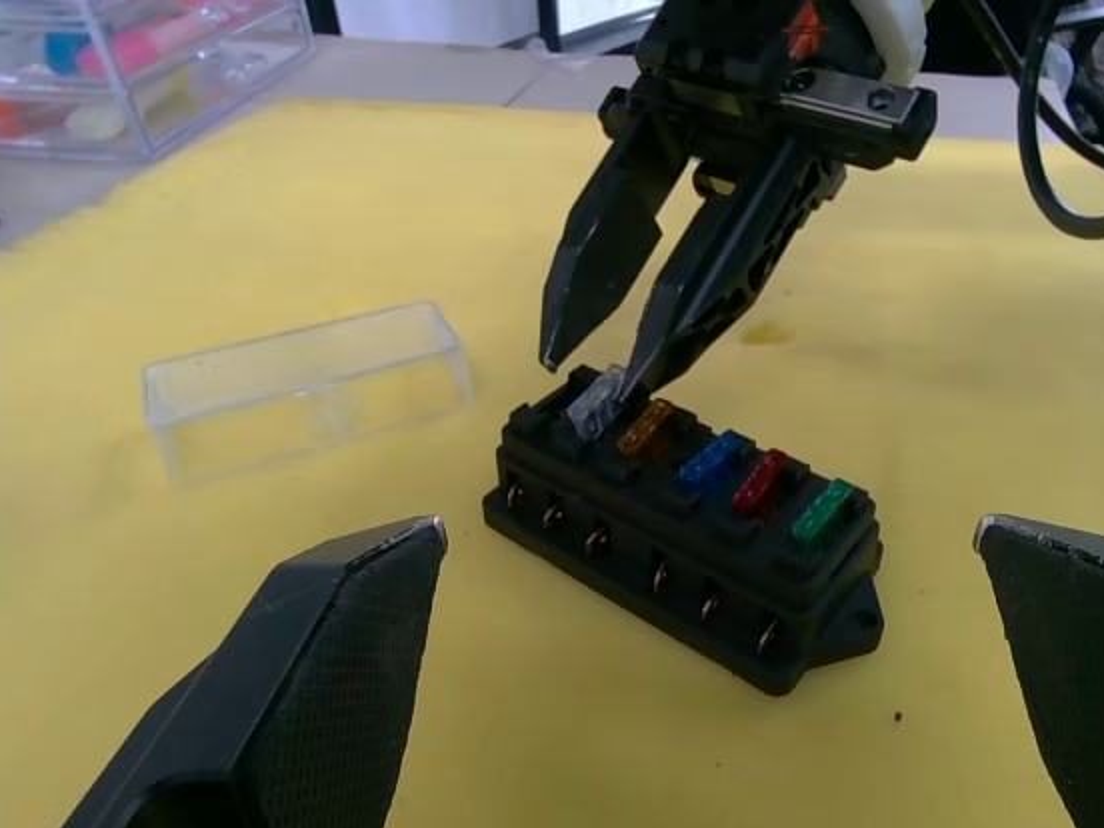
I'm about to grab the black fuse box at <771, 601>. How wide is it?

I'd say 1.9 inches.

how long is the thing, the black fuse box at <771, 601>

I'd put the black fuse box at <771, 601> at 3.9 inches.

